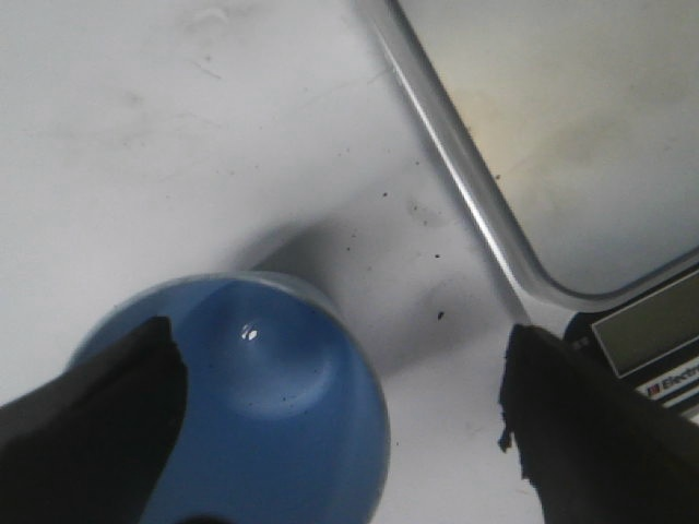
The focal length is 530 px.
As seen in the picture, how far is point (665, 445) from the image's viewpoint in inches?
2.71

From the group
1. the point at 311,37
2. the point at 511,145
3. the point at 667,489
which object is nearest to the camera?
the point at 667,489

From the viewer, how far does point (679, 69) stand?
0.160 m

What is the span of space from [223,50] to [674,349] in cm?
18.9

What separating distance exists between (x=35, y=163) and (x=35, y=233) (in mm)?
26

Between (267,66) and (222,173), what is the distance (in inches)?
1.68

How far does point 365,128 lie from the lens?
198 mm

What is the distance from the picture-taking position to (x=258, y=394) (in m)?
0.200

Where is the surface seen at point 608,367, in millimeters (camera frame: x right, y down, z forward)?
(87, 43, 181)

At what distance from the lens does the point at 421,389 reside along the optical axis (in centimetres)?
20.1

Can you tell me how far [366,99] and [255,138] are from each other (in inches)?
1.71

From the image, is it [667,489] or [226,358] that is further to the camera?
[226,358]

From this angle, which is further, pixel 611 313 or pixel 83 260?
pixel 83 260

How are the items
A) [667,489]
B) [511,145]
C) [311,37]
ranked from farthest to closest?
[311,37]
[511,145]
[667,489]

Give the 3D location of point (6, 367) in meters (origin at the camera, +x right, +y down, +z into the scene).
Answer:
(-0.127, 0.048, 0.200)

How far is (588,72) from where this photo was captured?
16.0 cm

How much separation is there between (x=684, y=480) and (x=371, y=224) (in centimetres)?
14.2

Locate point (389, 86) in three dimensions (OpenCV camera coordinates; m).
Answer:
(0.014, -0.056, 0.198)

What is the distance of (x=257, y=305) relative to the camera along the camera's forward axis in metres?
0.199

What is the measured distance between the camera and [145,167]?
7.80 inches

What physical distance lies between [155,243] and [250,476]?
0.088 m

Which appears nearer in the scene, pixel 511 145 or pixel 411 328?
pixel 511 145

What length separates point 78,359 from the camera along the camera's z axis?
136mm
